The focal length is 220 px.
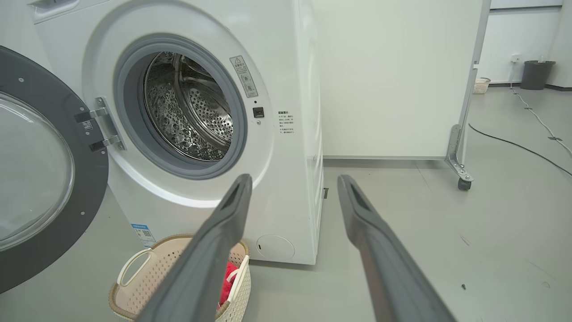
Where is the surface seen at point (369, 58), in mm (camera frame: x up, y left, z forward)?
(360, -303, 773)

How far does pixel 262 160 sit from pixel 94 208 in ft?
1.21

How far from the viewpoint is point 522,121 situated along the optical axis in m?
1.32

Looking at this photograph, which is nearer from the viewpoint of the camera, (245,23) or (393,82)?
(245,23)

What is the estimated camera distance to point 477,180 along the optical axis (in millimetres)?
845

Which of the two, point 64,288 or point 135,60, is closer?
point 135,60

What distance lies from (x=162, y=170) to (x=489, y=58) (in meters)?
3.10

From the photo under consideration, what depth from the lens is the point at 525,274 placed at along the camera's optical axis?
486 millimetres

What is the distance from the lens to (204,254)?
63 millimetres

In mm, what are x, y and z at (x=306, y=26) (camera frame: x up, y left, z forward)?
(234, -38, 381)

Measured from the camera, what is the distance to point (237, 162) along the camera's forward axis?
46.8 centimetres

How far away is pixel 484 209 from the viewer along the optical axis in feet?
2.29

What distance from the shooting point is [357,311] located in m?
0.47

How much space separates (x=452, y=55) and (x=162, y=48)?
2.792ft

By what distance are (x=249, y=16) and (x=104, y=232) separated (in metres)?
0.87

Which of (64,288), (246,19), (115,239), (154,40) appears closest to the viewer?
(246,19)

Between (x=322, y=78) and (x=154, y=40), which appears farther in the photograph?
(x=322, y=78)

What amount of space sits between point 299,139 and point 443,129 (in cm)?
74.7

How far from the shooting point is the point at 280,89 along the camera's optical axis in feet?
1.19

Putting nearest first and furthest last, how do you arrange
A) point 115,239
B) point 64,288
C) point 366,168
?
point 64,288 < point 115,239 < point 366,168

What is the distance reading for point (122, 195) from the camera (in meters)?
0.56

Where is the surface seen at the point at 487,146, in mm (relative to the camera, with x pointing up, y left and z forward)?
(72, -1050, 1099)

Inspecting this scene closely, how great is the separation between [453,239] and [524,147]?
0.89 metres
